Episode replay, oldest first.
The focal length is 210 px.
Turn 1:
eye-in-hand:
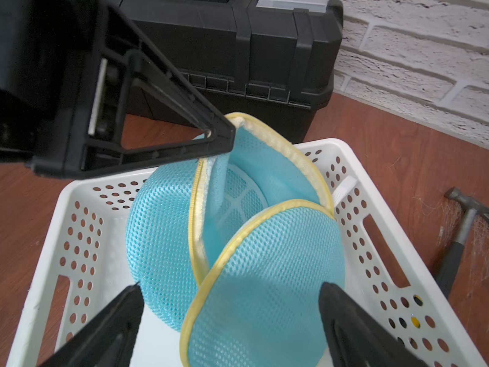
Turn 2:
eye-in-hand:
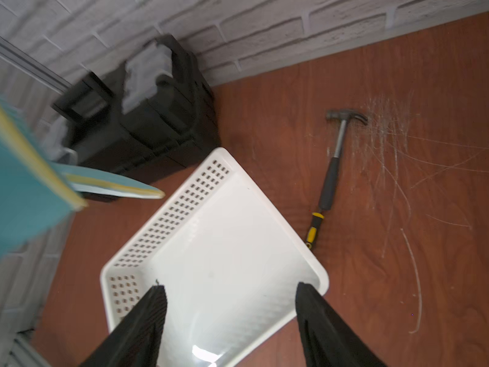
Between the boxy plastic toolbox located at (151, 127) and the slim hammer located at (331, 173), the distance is 0.307 metres.
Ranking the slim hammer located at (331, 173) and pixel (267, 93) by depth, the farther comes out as pixel (267, 93).
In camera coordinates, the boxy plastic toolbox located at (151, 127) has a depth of 0.344 metres.
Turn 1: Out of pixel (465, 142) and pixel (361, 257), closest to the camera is pixel (361, 257).
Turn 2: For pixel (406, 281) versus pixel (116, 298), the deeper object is pixel (116, 298).
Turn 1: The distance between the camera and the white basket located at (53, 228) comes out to 0.190 metres.
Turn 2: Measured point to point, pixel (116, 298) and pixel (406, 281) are 0.470 metres apart.
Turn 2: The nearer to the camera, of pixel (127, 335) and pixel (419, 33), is pixel (127, 335).
